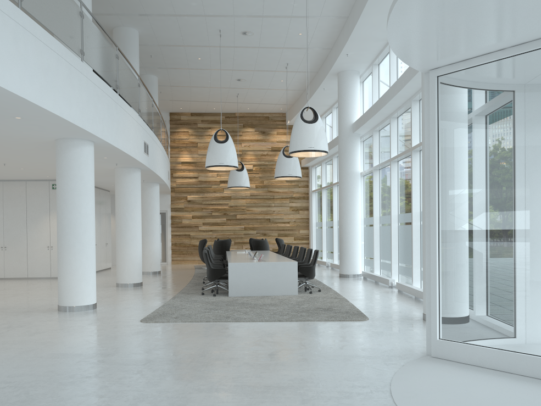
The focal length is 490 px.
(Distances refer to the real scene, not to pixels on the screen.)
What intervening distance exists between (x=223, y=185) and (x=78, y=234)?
518 inches

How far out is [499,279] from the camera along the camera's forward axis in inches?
187

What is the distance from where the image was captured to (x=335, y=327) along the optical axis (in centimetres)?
692

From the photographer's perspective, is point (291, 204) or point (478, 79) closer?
point (478, 79)

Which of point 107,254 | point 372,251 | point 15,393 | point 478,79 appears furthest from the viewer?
point 107,254

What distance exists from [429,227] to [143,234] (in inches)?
493

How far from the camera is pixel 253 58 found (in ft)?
50.0

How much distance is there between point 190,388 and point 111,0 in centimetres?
999

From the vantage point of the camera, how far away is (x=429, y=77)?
5.40 meters

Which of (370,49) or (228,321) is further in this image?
(370,49)

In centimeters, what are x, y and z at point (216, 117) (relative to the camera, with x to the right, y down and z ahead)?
(-238, -377, 2189)

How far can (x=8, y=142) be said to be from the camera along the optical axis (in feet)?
29.8

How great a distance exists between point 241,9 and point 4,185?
30.1 ft

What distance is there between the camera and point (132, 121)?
11068 mm

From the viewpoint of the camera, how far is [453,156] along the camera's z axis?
17.0ft

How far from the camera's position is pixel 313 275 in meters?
10.8

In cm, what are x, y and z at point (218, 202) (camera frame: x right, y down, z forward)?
(-229, -2, 2169)

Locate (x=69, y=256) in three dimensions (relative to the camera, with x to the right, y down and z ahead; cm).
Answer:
(-359, 96, 864)

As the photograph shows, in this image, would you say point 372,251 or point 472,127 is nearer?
point 472,127

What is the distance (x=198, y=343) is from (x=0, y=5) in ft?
15.1

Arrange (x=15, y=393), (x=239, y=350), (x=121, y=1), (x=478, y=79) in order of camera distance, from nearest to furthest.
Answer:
(x=15, y=393)
(x=478, y=79)
(x=239, y=350)
(x=121, y=1)

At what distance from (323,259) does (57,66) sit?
14472mm

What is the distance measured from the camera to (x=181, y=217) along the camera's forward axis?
70.6 ft
